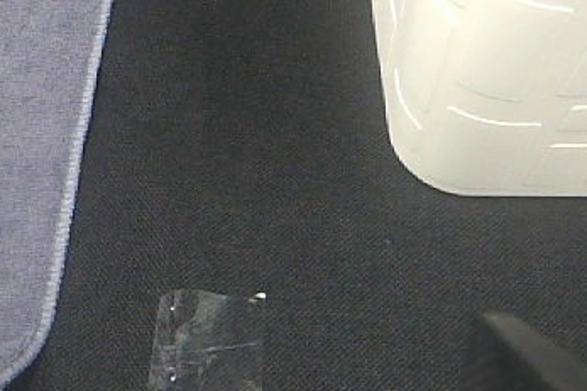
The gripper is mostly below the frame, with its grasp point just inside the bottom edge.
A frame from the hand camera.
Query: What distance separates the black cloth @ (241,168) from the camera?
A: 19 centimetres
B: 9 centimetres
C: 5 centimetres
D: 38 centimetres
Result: D
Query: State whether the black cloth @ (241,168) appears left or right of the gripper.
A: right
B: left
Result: A
